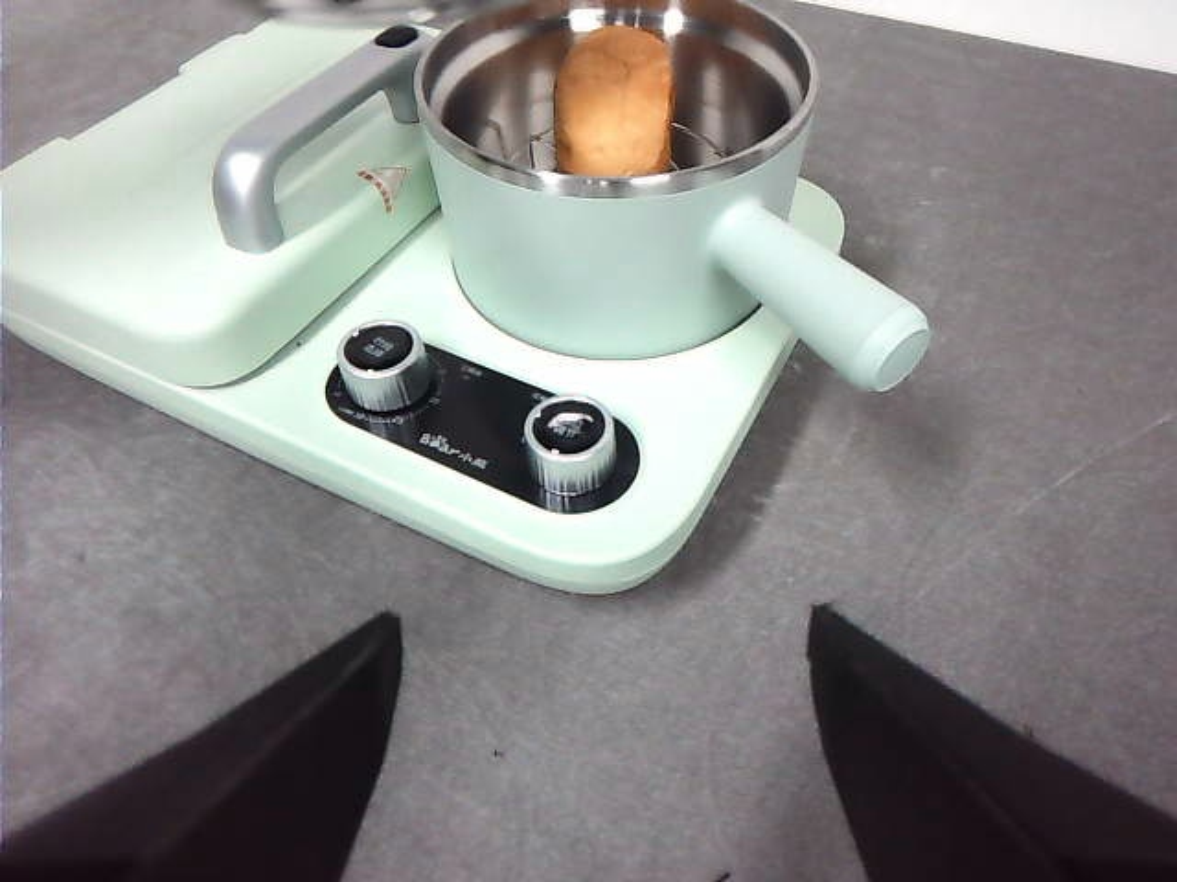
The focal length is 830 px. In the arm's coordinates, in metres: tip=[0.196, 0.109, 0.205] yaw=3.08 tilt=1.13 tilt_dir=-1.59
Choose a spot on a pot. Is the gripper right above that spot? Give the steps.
Pot: pixel (617, 241)
Where the gripper would land: below the picture
Error right in the picture ≈ -0.002 m
Error up in the picture ≈ 0.195 m
Picture right, in the arm's axes = (cos(yaw), sin(yaw)) = (cos(3.08), sin(3.08)) = (-0.998, 0.062)
Picture up, in the arm's axes = (-sin(yaw), cos(yaw)) = (-0.062, -0.998)
Move = error right × picture right + error up × picture up = -0.002 × (-0.998, 0.062) + 0.195 × (-0.062, -0.998) = (-0.010, -0.195) m
New position = tip + move = (0.196, 0.109) + (-0.010, -0.195) = (0.186, -0.086) m
Distance to move = √((-0.010)² + (-0.195)²) = 0.195 m
Lined up (within 0.02 m)? 0.195 ≥ 0.02, so no
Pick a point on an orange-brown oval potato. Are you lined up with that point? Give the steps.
Orange-brown oval potato: pixel (611, 101)
Where the gripper would land: below the picture
Error right in the picture ≈ -0.003 m
Error up in the picture ≈ 0.252 m
Picture right, in the arm's axes = (cos(yaw), sin(yaw)) = (cos(3.08), sin(3.08)) = (-0.998, 0.062)
Picture up, in the arm's axes = (-sin(yaw), cos(yaw)) = (-0.062, -0.998)
Move = error right × picture right + error up × picture up = -0.003 × (-0.998, 0.062) + 0.252 × (-0.062, -0.998) = (-0.013, -0.252) m
New position = tip + move = (0.196, 0.109) + (-0.013, -0.252) = (0.183, -0.143) m
Distance to move = √((-0.013)² + (-0.252)²) = 0.252 m
Lined up (within 0.02 m)? 0.252 ≥ 0.02, so no
